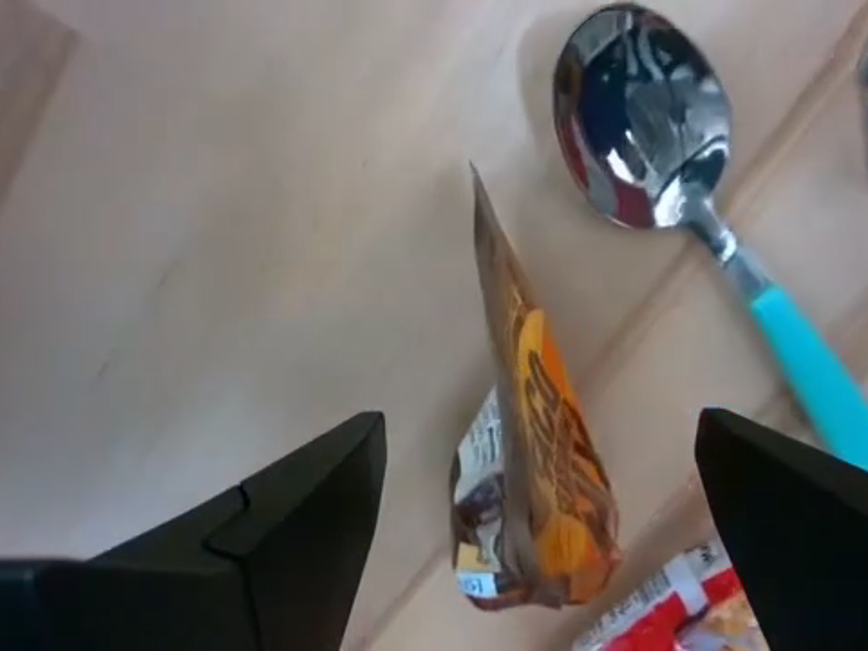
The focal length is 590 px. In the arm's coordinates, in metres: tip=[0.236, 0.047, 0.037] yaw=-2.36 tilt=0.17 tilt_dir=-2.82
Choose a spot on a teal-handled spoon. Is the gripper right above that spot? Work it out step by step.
Teal-handled spoon: pixel (702, 199)
Where the gripper would land: (522, 377)
Gap right in the picture ≈ 0.047 m
Gap up in the picture ≈ 0.034 m
Picture right, in the arm's axes = (cos(yaw), sin(yaw)) = (cos(-2.36), sin(-2.36)) = (-0.710, -0.704)
Picture up, in the arm's axes = (-sin(yaw), cos(yaw)) = (0.704, -0.710)
Move = gap right × picture right + gap up × picture up = 0.047 × (-0.710, -0.704) + 0.034 × (0.704, -0.710) = (-0.009, -0.057) m
Goal = tip + move = (0.236, 0.047) + (-0.009, -0.057) = (0.227, -0.010) m
Distance to move = √((-0.009)² + (-0.057)²) = 0.058 m
Lined up (within 0.02 m)? 0.058 ≥ 0.02, so no
